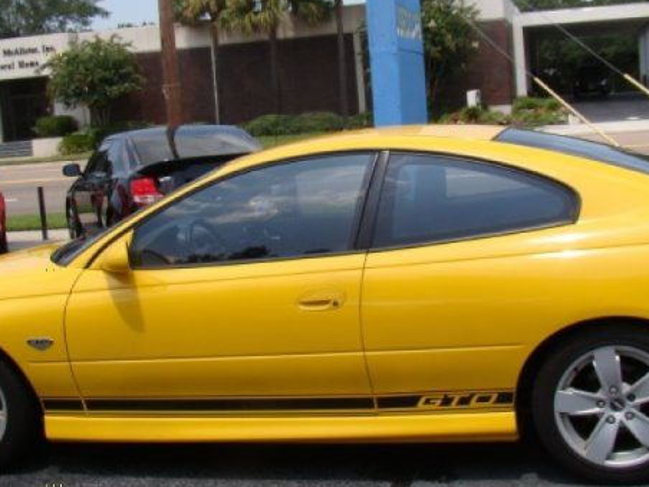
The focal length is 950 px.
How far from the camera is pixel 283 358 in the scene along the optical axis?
3.98 meters

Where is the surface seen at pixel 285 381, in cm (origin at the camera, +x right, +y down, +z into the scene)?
(-16, 57, 401)

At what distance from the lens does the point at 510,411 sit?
152 inches

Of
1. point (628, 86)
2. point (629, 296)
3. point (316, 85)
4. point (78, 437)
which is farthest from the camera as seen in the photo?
point (628, 86)

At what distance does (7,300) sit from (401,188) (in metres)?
1.84

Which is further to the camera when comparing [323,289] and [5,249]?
[5,249]

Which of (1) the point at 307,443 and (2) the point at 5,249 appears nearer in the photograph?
(1) the point at 307,443

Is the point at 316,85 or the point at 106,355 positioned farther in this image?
the point at 316,85

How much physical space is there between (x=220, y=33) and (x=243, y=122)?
388 centimetres

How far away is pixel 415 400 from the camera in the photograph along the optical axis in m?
3.93

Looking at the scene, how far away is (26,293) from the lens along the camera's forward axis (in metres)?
4.31

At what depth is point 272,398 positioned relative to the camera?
406 cm

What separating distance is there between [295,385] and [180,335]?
0.54 meters

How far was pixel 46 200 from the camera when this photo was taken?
2021 centimetres

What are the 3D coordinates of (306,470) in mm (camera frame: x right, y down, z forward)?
(-80, 1012, 4306)

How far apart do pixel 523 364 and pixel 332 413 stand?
82 cm

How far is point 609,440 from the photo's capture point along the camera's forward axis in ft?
12.4

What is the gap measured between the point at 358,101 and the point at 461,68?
16.2ft

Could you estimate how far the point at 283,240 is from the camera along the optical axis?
4.11m

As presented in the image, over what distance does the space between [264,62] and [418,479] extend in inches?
1470

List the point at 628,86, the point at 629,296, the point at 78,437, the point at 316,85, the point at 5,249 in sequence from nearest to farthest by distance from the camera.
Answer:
the point at 629,296 < the point at 78,437 < the point at 5,249 < the point at 316,85 < the point at 628,86

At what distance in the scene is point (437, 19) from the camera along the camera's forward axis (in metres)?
35.8

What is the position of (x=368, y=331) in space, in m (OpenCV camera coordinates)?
(0.18, 0.35, 3.86)
